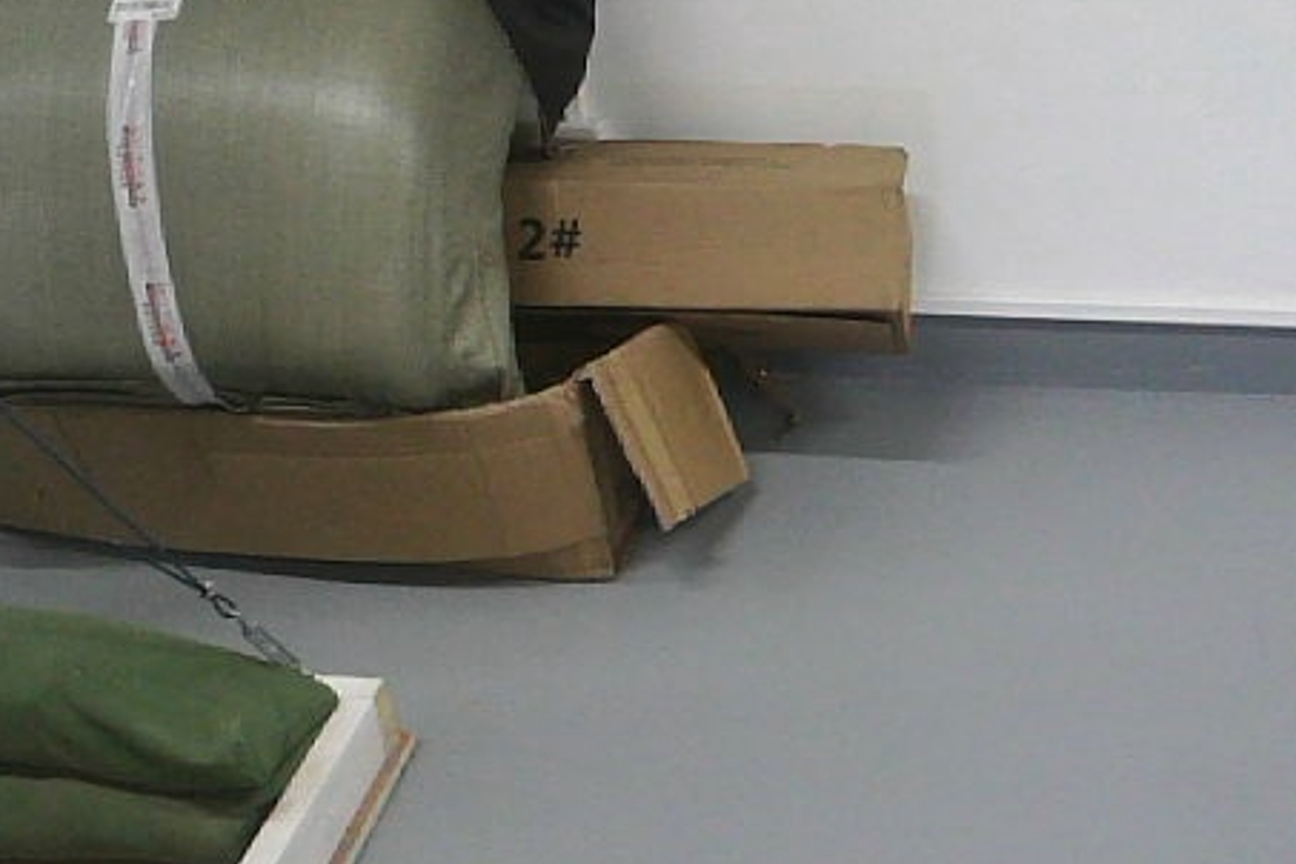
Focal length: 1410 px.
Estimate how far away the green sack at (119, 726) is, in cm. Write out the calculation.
Actual size ≈ 15.0 cm
Opposite edges: (113, 784), (132, 628)
Size in pixels = √((132 − 113)² + (784 − 628)²) = 157 px
Depth = focal length × actual size / size in pixels = 1410 × 15.0 / 157 = 134.7 cm
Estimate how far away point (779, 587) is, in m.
1.730
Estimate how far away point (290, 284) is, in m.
1.503
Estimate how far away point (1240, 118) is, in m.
1.882
